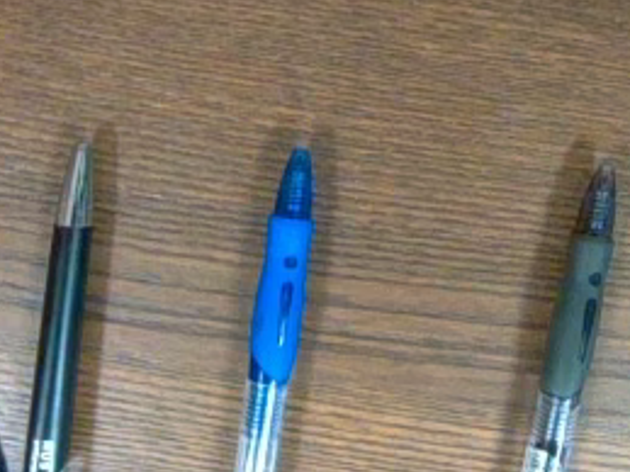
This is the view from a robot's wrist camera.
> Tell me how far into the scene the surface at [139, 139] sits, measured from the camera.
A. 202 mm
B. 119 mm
A
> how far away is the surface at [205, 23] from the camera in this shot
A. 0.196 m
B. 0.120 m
A
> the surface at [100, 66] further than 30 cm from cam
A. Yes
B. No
B
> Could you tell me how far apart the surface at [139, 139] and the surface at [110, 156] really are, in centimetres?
0.9 cm
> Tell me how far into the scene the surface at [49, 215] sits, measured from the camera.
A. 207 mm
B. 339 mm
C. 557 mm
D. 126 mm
A
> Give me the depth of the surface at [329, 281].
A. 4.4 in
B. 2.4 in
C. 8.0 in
C
